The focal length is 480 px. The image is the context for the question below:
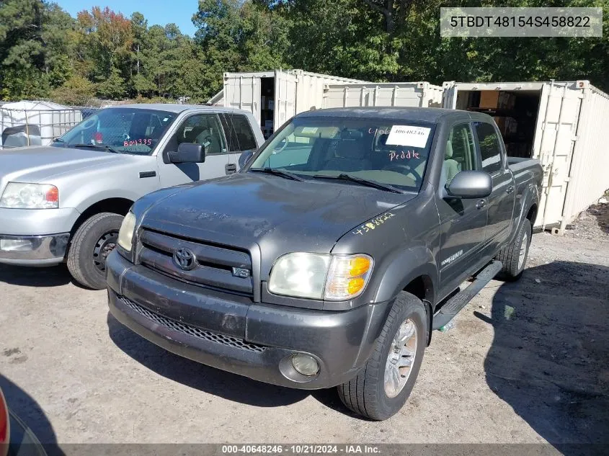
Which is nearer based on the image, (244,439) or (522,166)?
(244,439)

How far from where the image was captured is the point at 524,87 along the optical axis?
8.10 metres

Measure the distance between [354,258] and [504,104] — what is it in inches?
386

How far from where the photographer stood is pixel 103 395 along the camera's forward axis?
126 inches

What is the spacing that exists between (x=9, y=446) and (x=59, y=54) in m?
59.1

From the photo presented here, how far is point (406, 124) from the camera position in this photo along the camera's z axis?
3748mm

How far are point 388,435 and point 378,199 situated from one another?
1.47m

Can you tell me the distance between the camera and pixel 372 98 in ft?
35.0

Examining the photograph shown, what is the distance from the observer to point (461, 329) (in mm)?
4578

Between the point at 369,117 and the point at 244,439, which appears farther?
the point at 369,117

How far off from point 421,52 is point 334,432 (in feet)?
69.8

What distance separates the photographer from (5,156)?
489cm

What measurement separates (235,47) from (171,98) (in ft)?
32.8

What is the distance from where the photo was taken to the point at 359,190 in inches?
130

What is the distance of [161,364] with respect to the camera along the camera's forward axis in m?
3.62

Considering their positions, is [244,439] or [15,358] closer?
[244,439]

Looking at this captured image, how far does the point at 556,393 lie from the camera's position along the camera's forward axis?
11.6 ft

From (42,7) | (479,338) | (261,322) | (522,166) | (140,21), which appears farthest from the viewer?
(140,21)

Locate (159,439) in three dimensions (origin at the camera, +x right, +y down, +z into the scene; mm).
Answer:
(-847, 1238, 2812)

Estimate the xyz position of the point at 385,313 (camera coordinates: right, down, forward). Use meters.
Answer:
(0.45, 0.47, 2.66)

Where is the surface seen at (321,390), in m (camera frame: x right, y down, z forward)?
(0.12, 1.15, 3.42)

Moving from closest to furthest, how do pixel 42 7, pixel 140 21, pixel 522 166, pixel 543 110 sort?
pixel 522 166, pixel 543 110, pixel 42 7, pixel 140 21

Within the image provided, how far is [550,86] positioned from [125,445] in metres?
7.77
